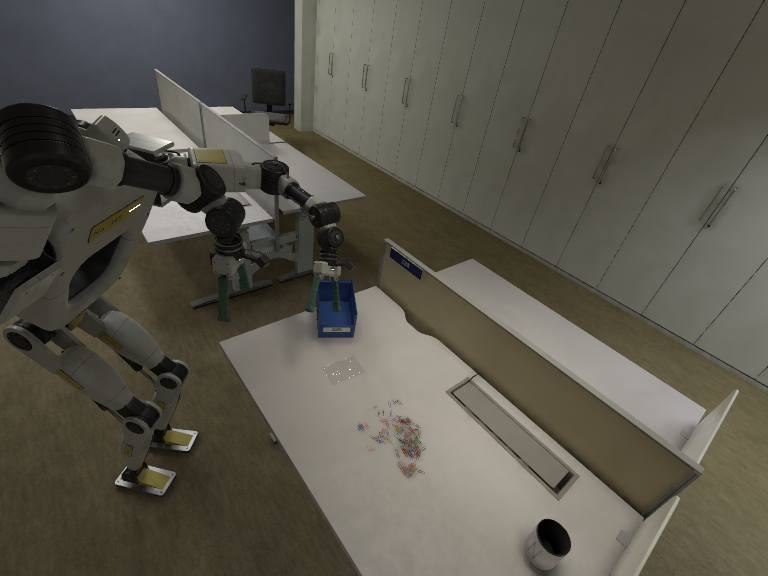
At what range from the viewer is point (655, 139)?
9.285 feet

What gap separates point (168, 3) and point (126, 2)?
1.646 ft

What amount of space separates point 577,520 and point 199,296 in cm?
254.3

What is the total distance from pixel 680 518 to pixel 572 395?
138.9 centimetres

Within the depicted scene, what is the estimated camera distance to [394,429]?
1.243m

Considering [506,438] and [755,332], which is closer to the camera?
[506,438]

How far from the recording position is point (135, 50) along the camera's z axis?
17.089 ft

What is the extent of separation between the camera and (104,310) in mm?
1422

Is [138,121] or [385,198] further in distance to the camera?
[385,198]

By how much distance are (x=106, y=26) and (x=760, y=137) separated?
6846 mm

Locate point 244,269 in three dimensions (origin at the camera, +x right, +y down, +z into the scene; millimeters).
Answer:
(-374, -50, 1031)

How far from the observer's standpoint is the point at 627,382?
65.27 inches

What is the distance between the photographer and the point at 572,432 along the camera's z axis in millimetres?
1249

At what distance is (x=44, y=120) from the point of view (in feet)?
1.854

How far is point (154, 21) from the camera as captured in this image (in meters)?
5.172

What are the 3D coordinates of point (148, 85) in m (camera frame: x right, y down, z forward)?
(-3.372, -2.900, 5.502)

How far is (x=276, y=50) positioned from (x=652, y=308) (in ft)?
21.344

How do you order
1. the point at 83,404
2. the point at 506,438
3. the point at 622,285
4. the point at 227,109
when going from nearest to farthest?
the point at 506,438
the point at 83,404
the point at 622,285
the point at 227,109

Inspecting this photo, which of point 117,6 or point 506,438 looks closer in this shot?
point 506,438

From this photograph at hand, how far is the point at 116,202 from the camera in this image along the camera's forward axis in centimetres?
97.7

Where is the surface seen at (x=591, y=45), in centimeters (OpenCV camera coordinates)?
(160.5, -187.6, 297.2)

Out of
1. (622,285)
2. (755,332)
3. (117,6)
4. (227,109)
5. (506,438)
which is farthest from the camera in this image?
(117,6)

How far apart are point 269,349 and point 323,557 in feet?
2.939
